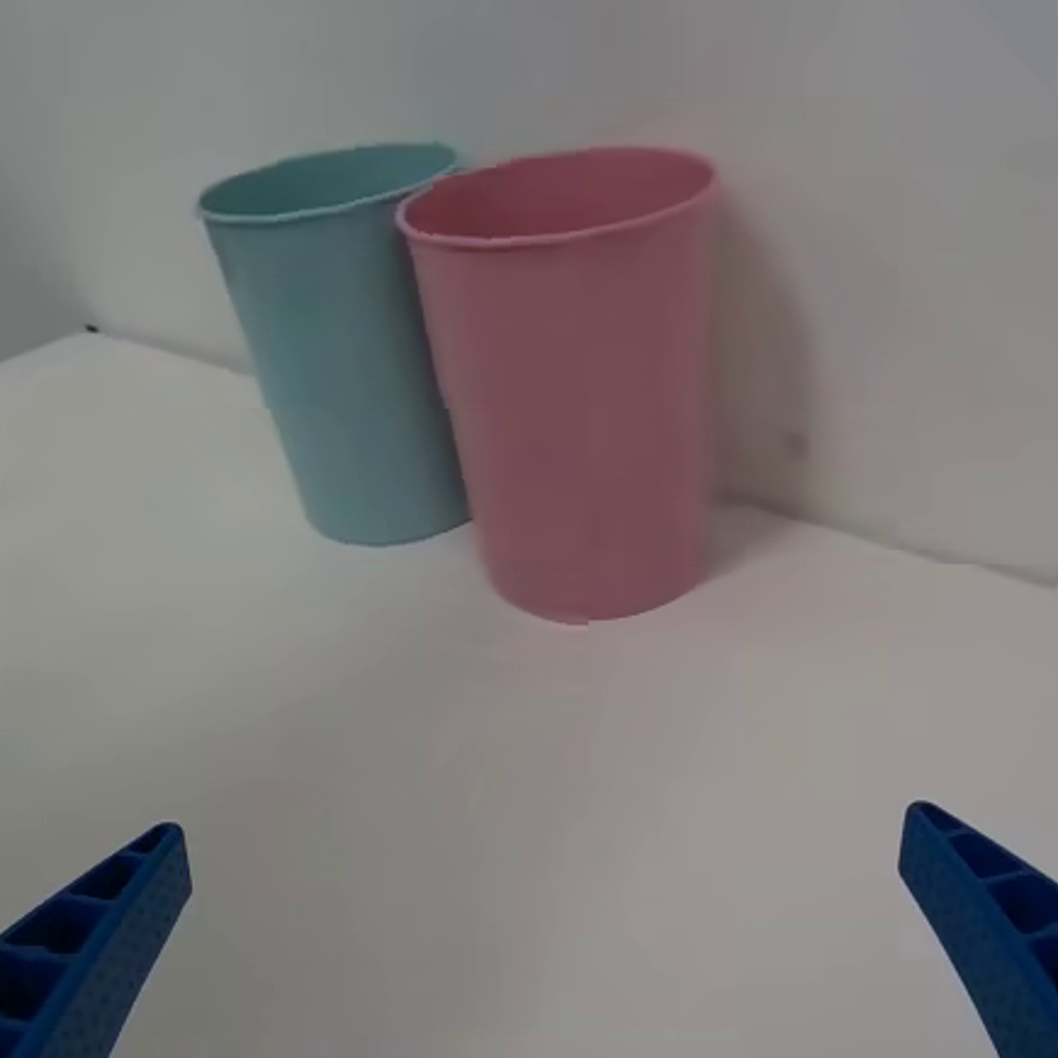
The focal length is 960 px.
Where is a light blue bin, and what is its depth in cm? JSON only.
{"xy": [358, 373], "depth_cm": 57.0}
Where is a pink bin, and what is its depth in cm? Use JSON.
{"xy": [584, 392], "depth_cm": 46.8}
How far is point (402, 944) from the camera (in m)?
0.394
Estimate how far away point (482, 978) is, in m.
0.377
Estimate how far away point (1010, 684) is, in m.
0.468
